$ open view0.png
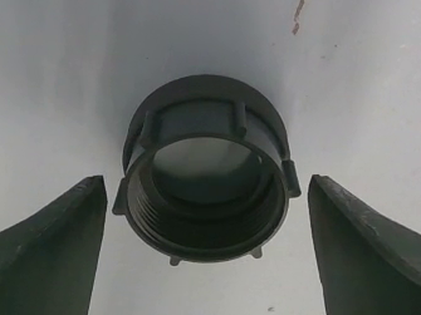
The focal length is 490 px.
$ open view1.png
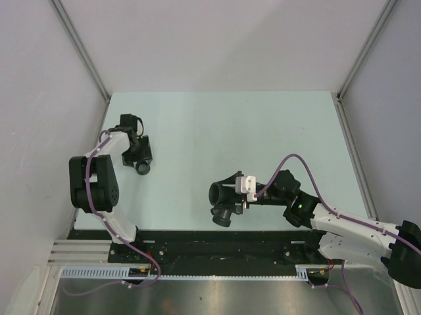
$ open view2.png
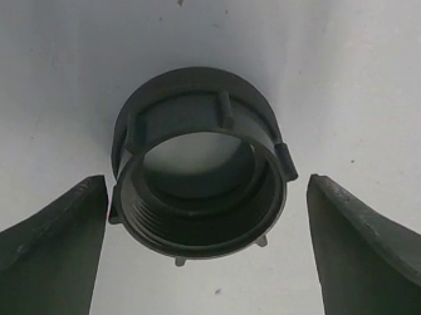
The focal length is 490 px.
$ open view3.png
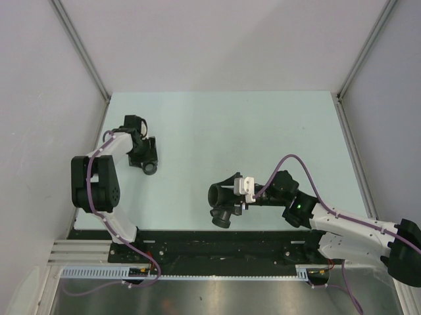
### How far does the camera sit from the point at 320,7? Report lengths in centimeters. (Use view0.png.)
Around 14.7 cm.

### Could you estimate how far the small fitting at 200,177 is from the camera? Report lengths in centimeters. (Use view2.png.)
Roughly 17.2 cm from the viewpoint.

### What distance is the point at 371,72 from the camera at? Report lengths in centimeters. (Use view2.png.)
It's about 16.1 cm away.

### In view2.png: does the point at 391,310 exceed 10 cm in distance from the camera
nope

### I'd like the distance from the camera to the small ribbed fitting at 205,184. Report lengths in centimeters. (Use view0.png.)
Maybe 17.6 cm.

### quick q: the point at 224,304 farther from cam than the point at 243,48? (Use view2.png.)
yep

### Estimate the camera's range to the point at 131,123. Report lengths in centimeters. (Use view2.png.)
Somewhere near 14.4 cm.

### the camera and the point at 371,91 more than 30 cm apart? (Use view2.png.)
nope

